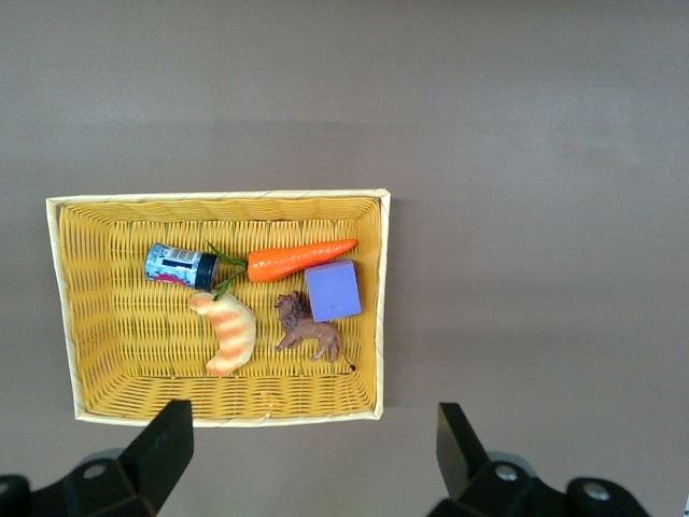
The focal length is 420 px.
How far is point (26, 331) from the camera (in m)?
0.555
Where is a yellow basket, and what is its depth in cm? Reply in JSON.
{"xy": [221, 404], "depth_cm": 54.3}
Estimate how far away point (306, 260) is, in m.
0.528
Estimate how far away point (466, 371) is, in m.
0.596
